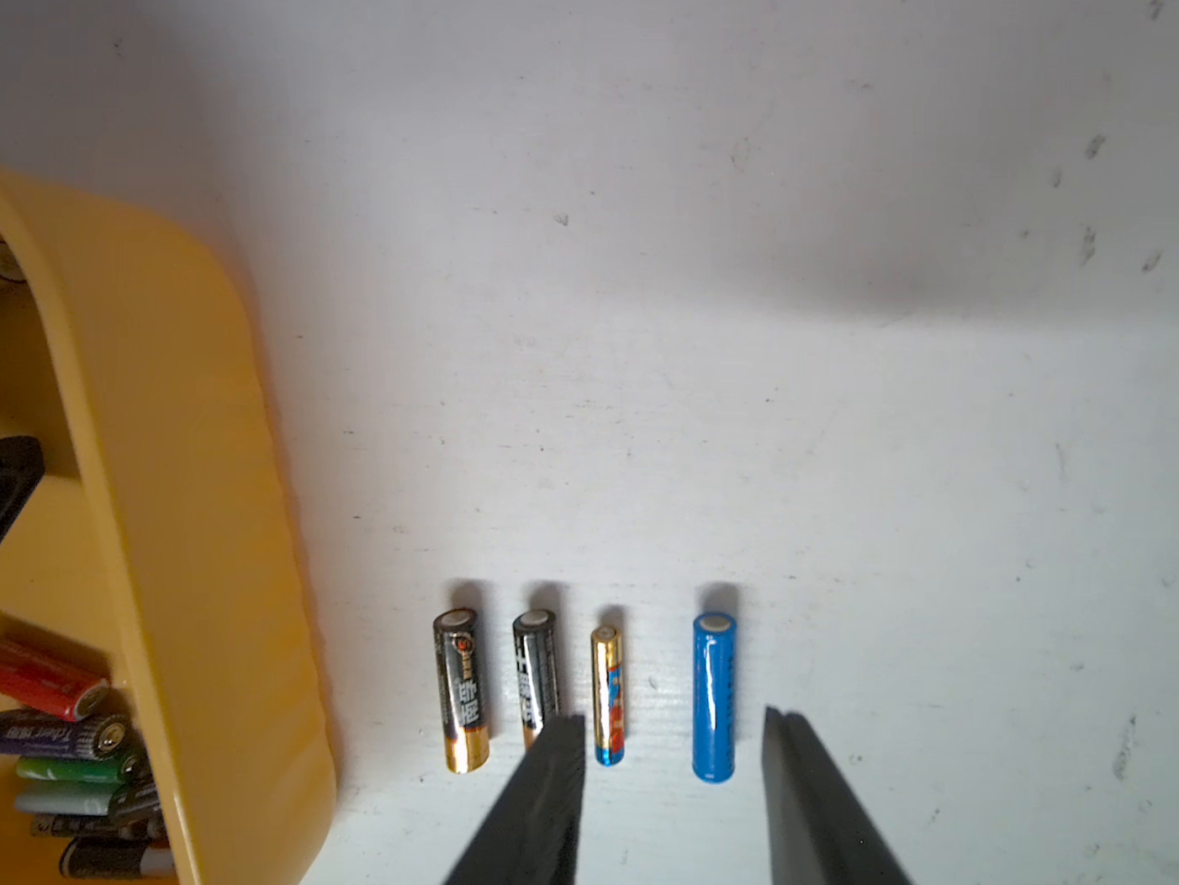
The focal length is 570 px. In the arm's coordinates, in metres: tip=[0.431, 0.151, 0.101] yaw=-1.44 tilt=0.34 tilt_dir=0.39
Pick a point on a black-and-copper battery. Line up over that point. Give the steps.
Black-and-copper battery: at (457, 622)
Where the gripper would land: (691, 554)
Error right in the image ≈ -0.075 m
Error up in the image ≈ -0.021 m
Image right, in the arm's axes = (cos(yaw), sin(yaw)) = (cos(-1.44), sin(-1.44)) = (0.130, -0.991)
Image up, in the arm's axes = (-sin(yaw), cos(yaw)) = (0.991, 0.130)
Move = error right × image right + error up × image up = -0.075 × (0.130, -0.991) + (-0.021) × (0.991, 0.130) = (-0.031, 0.072) m
New position = tip + move = (0.431, 0.151) + (-0.031, 0.072) = (0.400, 0.223) m
Distance to move = √((-0.031)² + 0.072²) = 0.078 m
Already lined up (within 0.02 m)? 0.078 ≥ 0.02, so no
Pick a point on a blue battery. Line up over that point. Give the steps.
Blue battery: at (714, 626)
Where the gripper would land: (691, 554)
Error right in the image ≈ 0.008 m
Error up in the image ≈ -0.018 m
Image right, in the arm's axes = (cos(yaw), sin(yaw)) = (cos(-1.44), sin(-1.44)) = (0.130, -0.991)
Image up, in the arm's axes = (-sin(yaw), cos(yaw)) = (0.991, 0.130)
Move = error right × image right + error up × image up = 0.008 × (0.130, -0.991) + (-0.018) × (0.991, 0.130) = (-0.017, -0.010) m
New position = tip + move = (0.431, 0.151) + (-0.017, -0.010) = (0.414, 0.141) m
Distance to move = √((-0.017)² + (-0.010)²) = 0.01972 m
Already lined up (within 0.02 m)? 0.01972 < 0.02, so yes
